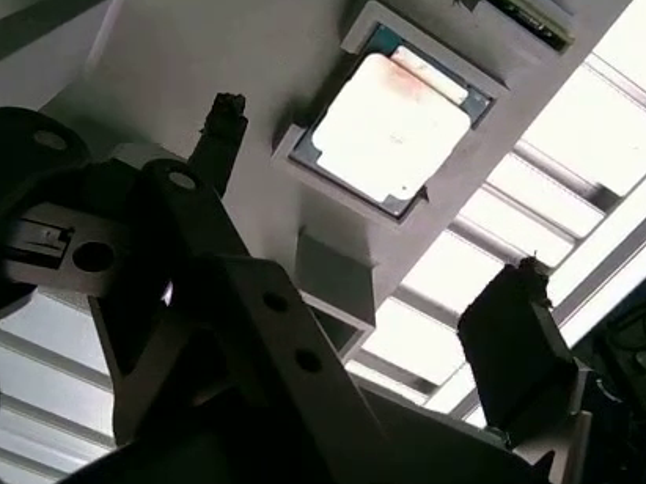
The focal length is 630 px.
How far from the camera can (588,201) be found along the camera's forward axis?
0.818 feet

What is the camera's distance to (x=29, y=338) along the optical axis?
289 millimetres

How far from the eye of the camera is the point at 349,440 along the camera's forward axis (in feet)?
0.23

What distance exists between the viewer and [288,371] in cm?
7.6

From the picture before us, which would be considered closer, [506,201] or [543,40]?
[543,40]

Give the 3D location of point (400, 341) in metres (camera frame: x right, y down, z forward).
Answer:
(0.035, 0.046, 0.287)

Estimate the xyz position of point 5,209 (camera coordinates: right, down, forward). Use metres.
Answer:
(-0.043, -0.004, 0.084)

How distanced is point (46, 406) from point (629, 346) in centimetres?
125.9

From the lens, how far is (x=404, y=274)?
260mm

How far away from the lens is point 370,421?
7.4 cm

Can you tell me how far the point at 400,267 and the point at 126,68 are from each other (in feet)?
0.42

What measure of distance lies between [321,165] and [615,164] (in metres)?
0.12

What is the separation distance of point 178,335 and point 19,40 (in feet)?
0.30

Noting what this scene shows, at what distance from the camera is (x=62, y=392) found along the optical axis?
1.005 feet

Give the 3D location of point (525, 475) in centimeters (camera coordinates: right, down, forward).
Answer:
(2.9, 3.3, 8.7)

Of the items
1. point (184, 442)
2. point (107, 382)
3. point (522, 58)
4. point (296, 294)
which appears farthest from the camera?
point (107, 382)

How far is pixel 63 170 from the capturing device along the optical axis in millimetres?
96

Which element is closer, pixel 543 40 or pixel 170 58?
pixel 543 40

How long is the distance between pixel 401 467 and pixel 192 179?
6.5 cm

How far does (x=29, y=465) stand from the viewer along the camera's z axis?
335 mm

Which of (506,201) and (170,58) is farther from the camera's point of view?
(506,201)

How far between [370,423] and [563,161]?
7.66 inches

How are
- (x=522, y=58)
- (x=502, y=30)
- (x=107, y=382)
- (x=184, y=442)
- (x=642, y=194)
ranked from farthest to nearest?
(x=107, y=382)
(x=642, y=194)
(x=522, y=58)
(x=502, y=30)
(x=184, y=442)
